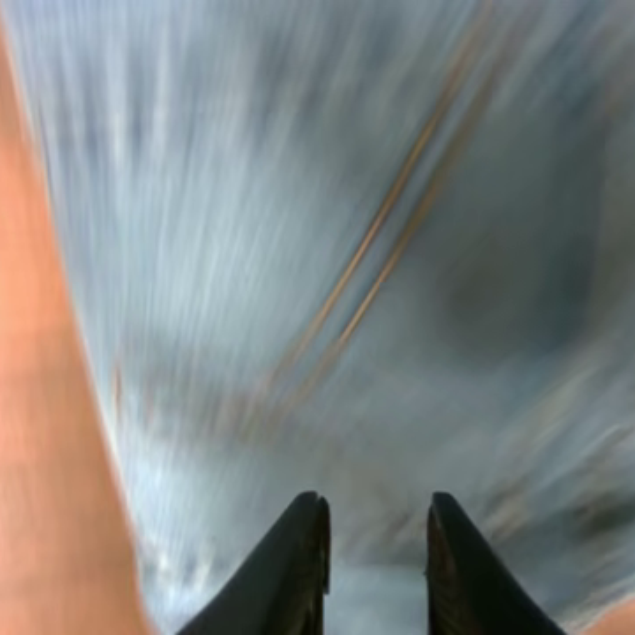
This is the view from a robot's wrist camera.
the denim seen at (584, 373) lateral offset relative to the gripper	Right: 0.076 metres
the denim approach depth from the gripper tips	0.110 metres
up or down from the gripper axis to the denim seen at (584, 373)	Down
